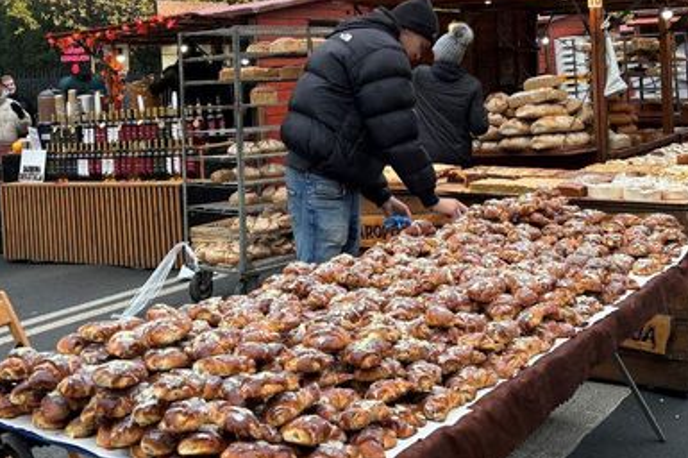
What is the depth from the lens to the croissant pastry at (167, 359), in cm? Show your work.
Edges: (144, 363), (188, 355)
Real size parallel to the image plane ~ 12.2 cm
Size in pixels = sqrt((188 - 144)**2 + (363 - 355)**2) = 45 px
Focal length ~ 890 px
Depth = focal length * real size / size in pixels = 890 * 12.2 / 45 = 241.3 cm
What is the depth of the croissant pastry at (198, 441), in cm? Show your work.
Edges: (177, 445), (225, 443)
Real size parallel to the image plane ~ 11.4 cm
Size in pixels = sqrt((225 - 177)**2 + (445 - 443)**2) = 48 px
Depth = focal length * real size / size in pixels = 890 * 11.4 / 48 = 211.4 cm
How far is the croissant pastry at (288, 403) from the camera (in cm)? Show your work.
Edges: (264, 421), (318, 388)
Real size parallel to the image plane ~ 16.0 cm
Size in pixels = sqrt((318 - 264)**2 + (421 - 388)**2) = 63 px
Depth = focal length * real size / size in pixels = 890 * 16.0 / 63 = 226.0 cm
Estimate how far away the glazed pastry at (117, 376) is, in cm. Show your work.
Edges: (93, 377), (147, 373)
Real size parallel to the image plane ~ 14.3 cm
Size in pixels = sqrt((147 - 93)**2 + (377 - 373)**2) = 54 px
Depth = focal length * real size / size in pixels = 890 * 14.3 / 54 = 235.7 cm
